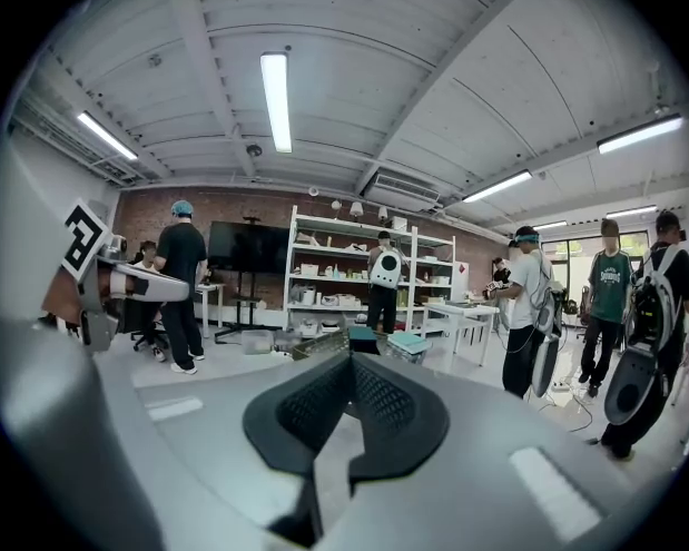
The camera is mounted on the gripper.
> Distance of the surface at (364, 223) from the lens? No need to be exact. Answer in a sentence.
Seen from the camera, the surface at (364, 223) lies at a depth of 3.10 m.
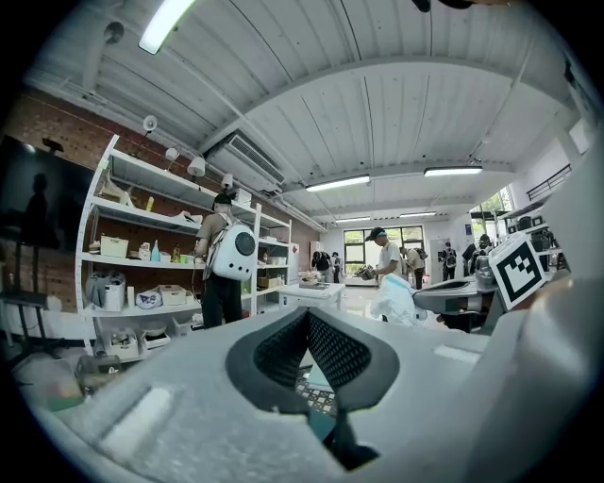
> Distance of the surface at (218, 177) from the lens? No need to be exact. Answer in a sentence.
Seen from the camera, the surface at (218, 177) lies at a depth of 2.10 m.
